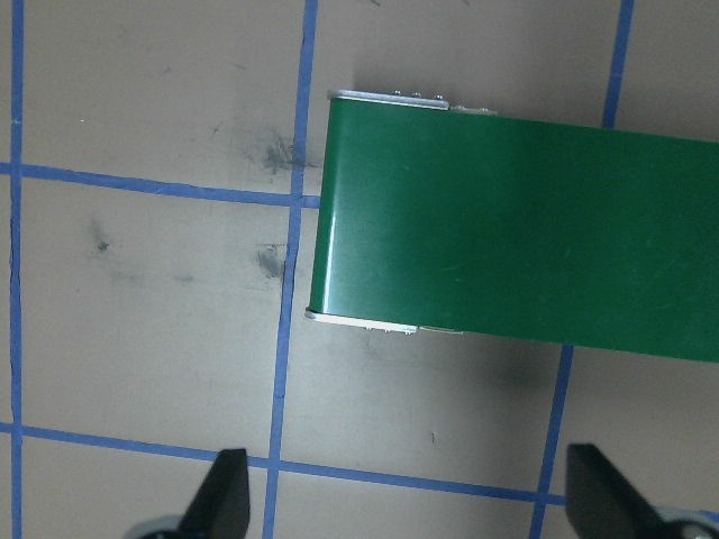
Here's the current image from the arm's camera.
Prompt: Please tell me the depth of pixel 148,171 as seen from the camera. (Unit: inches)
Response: Approx. 17.0 inches

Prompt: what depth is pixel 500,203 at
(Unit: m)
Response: Approx. 0.353 meters

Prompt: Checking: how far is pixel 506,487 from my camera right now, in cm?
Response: Approx. 45.8 centimeters

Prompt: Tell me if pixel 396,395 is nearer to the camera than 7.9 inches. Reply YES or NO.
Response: NO

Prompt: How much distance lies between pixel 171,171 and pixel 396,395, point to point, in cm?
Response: Approx. 26.9 centimeters

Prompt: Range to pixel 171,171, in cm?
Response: Approx. 43.2 centimeters

